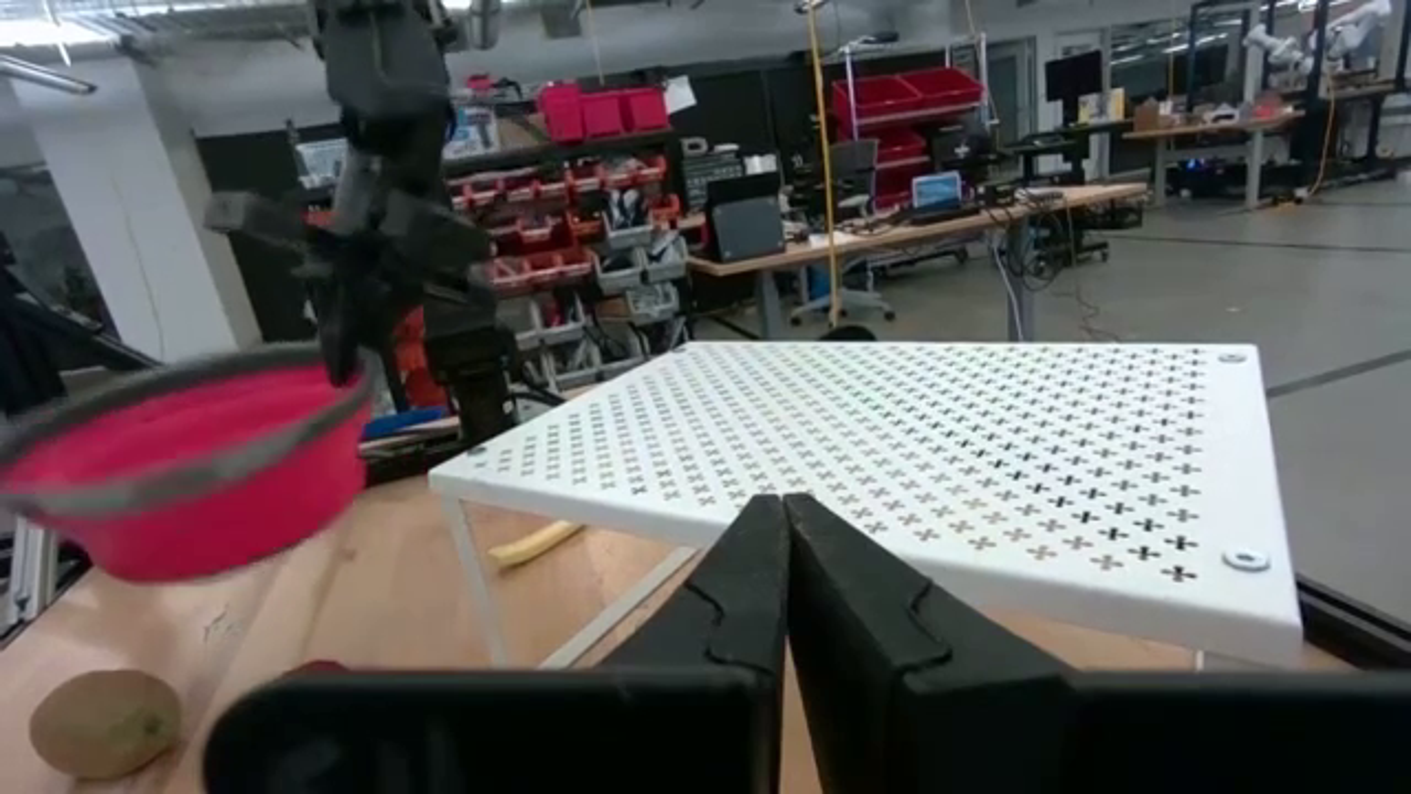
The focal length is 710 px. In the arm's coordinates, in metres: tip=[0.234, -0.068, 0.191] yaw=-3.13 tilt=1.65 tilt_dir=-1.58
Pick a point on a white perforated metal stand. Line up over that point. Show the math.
White perforated metal stand: at (927, 477)
Spot straight below the gripper: below the picture
Offset right in the picture ≈ 0.059 m
Offset up in the picture ≈ 0.133 m
Picture right, in the arm's axes = (cos(yaw), sin(yaw)) = (cos(-3.13), sin(-3.13)) = (-1.000, -0.012)
Picture up, in the arm's axes = (-sin(yaw), cos(yaw)) = (0.012, -1.000)
Move = offset right × picture right + offset up × picture up = 0.059 × (-1.000, -0.012) + 0.133 × (0.012, -1.000) = (-0.057, -0.134) m
Target = tip + move = (0.234, -0.068) + (-0.057, -0.134) = (0.177, -0.202) m
Distance to move = √((-0.057)² + (-0.134)²) = 0.146 m
Lined up before moving (within 0.02 m)? 0.146 ≥ 0.02, so no
